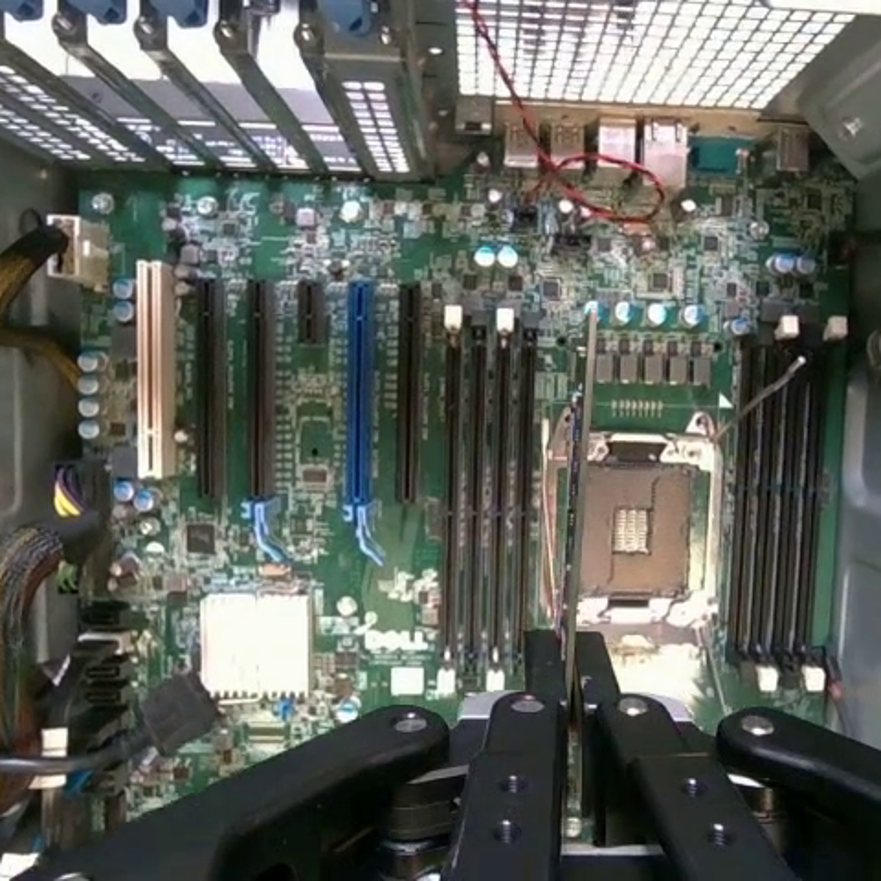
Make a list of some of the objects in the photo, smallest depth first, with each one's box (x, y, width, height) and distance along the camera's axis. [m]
yellow black cable bundle: [53, 466, 33, 52]; 0.269 m
red wire: [461, 0, 207, 224]; 0.285 m
green motherboard: [81, 138, 772, 677]; 0.295 m

